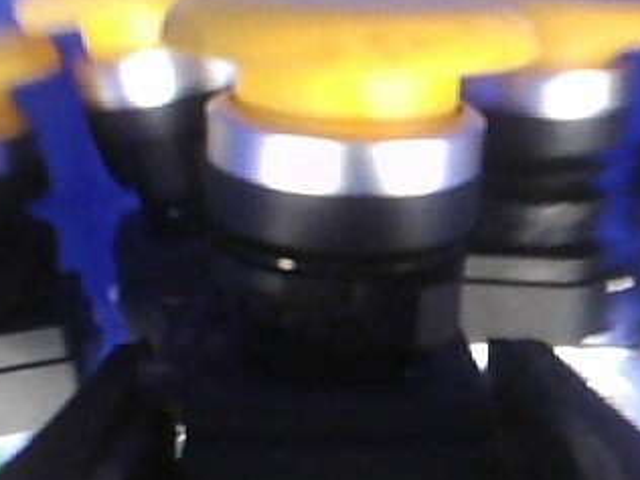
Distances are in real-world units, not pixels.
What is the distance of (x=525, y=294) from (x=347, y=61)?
65 millimetres

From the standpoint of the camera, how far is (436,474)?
0.106 metres

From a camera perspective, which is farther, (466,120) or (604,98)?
(604,98)

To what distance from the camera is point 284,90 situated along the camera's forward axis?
0.331ft

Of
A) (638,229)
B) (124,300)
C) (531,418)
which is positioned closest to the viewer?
(531,418)

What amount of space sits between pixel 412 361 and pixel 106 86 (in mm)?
62

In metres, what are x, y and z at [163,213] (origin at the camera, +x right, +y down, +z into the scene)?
(-0.023, -0.004, 0.146)

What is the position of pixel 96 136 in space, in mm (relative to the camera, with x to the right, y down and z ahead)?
(-33, -15, 145)

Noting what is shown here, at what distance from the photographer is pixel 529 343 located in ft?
0.376

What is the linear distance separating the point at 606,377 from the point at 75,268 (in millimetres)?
91

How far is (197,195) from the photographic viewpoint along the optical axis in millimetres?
143

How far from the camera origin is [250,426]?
0.104 metres

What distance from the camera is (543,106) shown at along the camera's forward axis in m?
0.140

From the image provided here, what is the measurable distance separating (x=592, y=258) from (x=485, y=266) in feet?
0.053

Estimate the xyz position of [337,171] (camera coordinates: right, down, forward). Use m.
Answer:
(0.002, -0.007, 0.099)

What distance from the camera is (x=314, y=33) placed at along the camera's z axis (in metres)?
0.096

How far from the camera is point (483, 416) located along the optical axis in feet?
0.344

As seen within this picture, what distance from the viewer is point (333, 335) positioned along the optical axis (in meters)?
0.106

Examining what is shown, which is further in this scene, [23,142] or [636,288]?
[636,288]

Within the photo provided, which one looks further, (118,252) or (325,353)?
(118,252)

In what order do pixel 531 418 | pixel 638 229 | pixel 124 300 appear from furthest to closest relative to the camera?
pixel 638 229 > pixel 124 300 > pixel 531 418

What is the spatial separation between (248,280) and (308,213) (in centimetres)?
1.1
